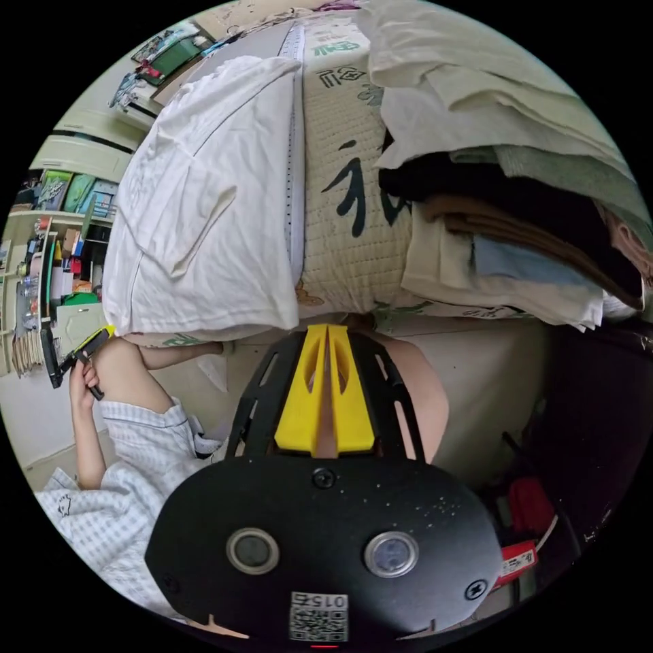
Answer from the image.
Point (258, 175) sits 157 mm from the camera.
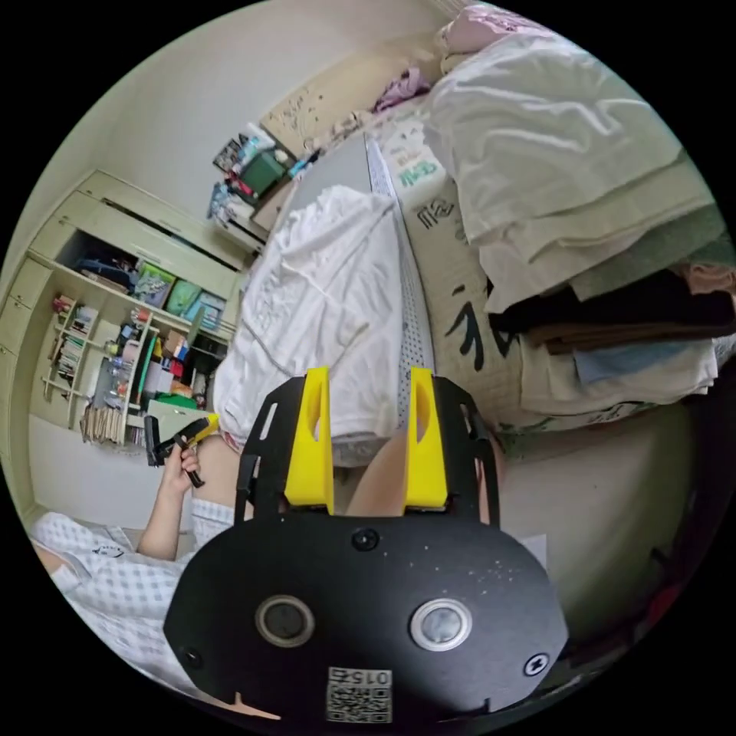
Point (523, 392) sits 205 mm from the camera.
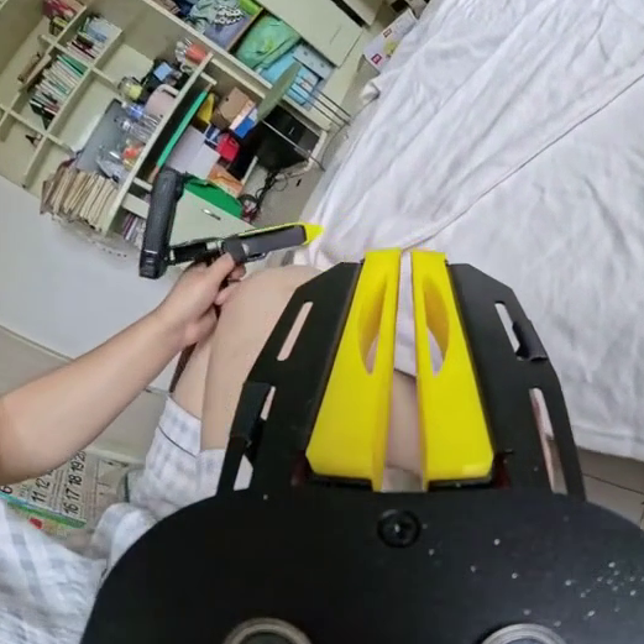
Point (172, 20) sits 1604 mm from the camera.
